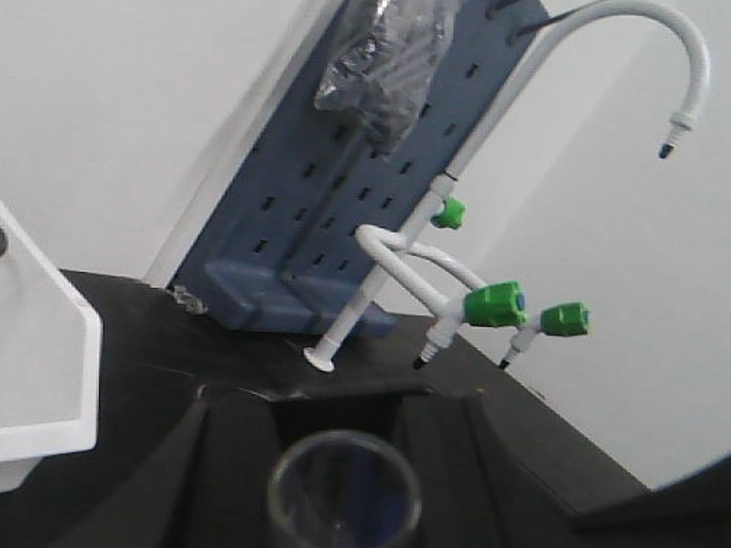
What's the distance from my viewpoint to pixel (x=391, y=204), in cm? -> ~102.3 centimeters
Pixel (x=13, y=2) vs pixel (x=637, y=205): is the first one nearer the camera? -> yes
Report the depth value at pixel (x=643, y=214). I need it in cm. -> ~130.5 centimeters
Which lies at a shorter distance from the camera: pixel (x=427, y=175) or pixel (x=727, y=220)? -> pixel (x=427, y=175)
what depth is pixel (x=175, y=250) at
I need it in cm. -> ~79.7 centimeters
